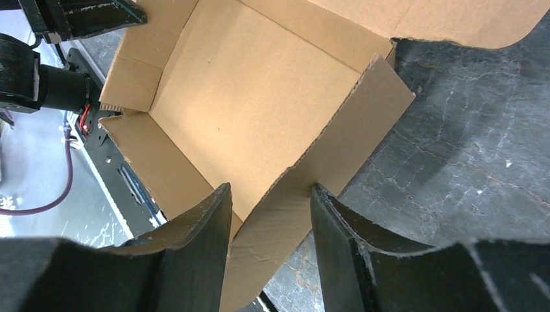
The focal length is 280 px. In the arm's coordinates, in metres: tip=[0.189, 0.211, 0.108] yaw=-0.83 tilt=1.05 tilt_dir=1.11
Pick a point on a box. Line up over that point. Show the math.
Box: pixel (260, 93)
Where the gripper would land: (335, 182)
Error right in the image ≈ -0.076 m
Error up in the image ≈ 0.086 m
Image right, in the arm's axes = (cos(yaw), sin(yaw)) = (cos(-0.83), sin(-0.83)) = (0.675, -0.738)
Image up, in the arm's axes = (-sin(yaw), cos(yaw)) = (0.738, 0.675)
Move = error right × image right + error up × image up = -0.076 × (0.675, -0.738) + 0.086 × (0.738, 0.675) = (0.012, 0.114) m
New position = tip + move = (0.189, 0.211) + (0.012, 0.114) = (0.201, 0.325) m
Length of the move = √(0.012² + 0.114²) = 0.115 m
Lined up before the move (within 0.02 m)? 0.115 ≥ 0.02, so no
